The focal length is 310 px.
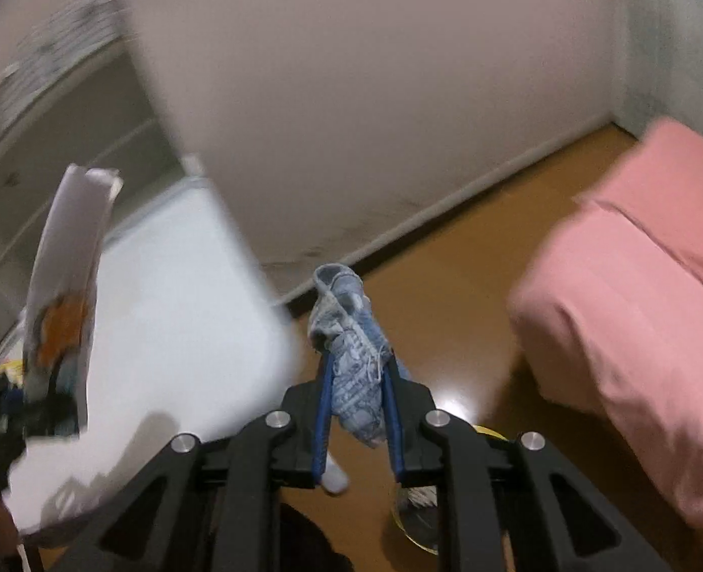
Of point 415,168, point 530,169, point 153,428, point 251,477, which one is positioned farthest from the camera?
point 530,169

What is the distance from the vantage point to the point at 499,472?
0.063 metres

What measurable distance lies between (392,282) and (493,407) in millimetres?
528

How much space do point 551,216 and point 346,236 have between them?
89.0 cm

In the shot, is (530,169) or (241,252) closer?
(241,252)

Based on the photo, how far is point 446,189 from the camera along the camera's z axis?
1.079 m

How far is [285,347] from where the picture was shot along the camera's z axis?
7.50 inches

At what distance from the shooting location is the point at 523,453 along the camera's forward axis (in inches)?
2.37

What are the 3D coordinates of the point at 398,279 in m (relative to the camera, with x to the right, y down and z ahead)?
(0.160, -0.023, 1.052)

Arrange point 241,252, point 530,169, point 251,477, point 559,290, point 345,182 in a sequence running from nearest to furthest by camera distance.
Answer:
point 251,477
point 241,252
point 559,290
point 345,182
point 530,169

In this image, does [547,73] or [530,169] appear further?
[530,169]

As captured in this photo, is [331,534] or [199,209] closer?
[199,209]

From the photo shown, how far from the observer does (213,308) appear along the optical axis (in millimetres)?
227

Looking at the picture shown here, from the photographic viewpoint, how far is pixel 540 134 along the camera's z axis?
120.3 cm

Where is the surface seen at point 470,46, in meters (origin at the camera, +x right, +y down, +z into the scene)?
(0.389, -0.791, 0.740)

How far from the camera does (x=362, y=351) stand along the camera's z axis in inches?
3.99

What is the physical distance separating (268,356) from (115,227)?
429 mm

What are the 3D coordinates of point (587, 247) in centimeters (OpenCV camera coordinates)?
(43.3, -7.2, 44.5)

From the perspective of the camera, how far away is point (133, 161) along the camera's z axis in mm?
469

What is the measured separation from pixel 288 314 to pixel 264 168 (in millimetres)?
479

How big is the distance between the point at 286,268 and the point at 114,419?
0.746 meters

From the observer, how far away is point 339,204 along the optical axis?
2.877ft

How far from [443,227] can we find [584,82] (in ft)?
4.721
